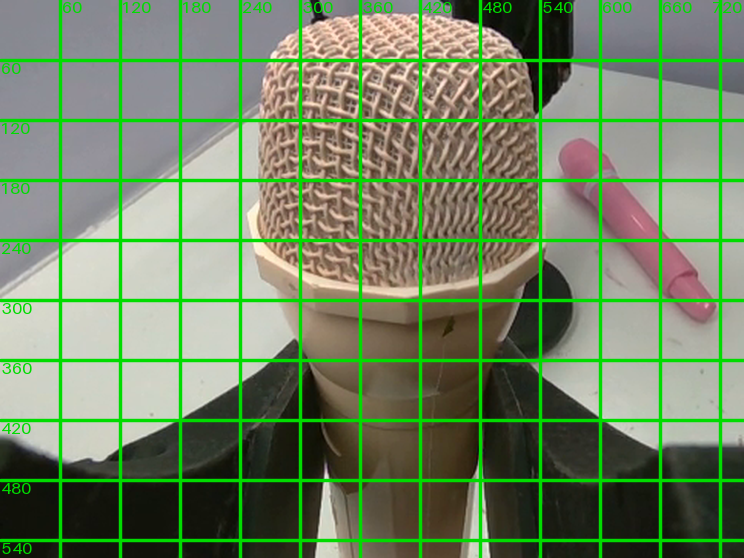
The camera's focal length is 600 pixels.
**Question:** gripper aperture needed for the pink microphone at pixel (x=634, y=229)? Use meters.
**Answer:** 0.035

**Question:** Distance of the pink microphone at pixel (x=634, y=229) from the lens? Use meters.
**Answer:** 0.540

